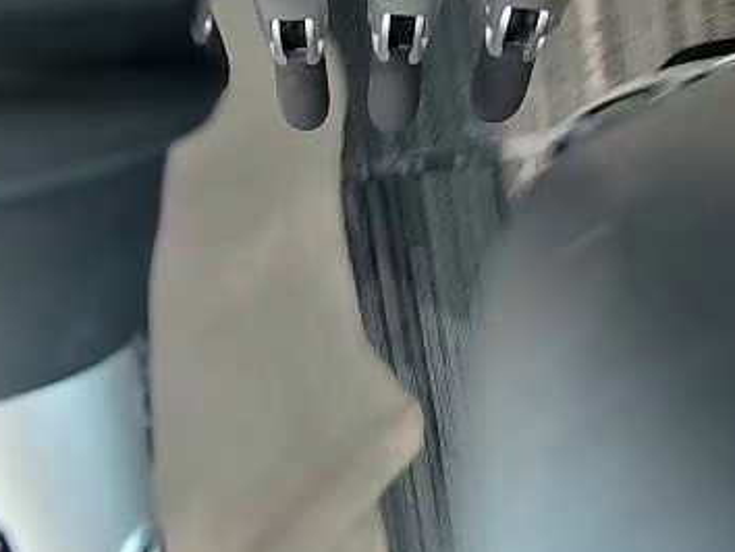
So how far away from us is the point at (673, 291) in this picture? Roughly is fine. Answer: 11 cm
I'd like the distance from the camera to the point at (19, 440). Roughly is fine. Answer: 7 cm
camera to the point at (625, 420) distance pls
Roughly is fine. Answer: 11 cm
